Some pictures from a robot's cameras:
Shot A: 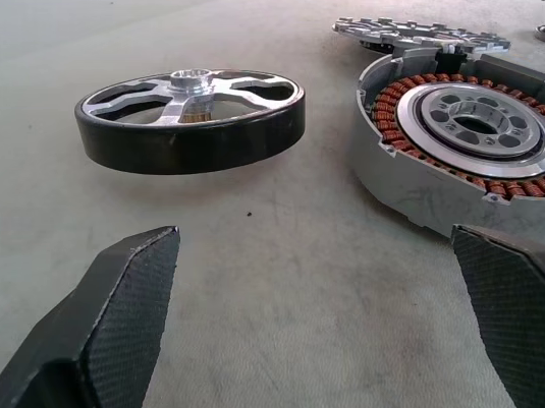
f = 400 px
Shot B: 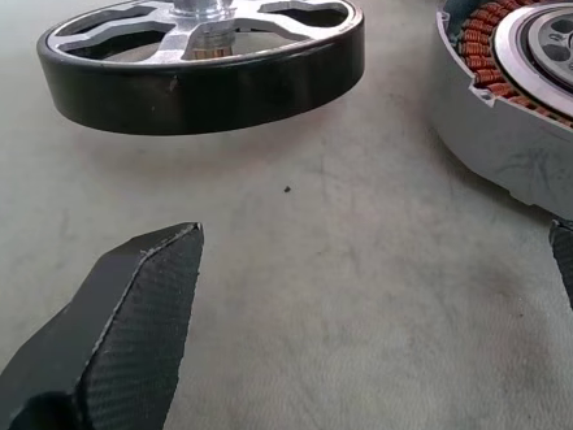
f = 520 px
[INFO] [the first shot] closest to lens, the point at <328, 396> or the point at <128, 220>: the point at <328, 396>
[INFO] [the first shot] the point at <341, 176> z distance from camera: 0.161 m
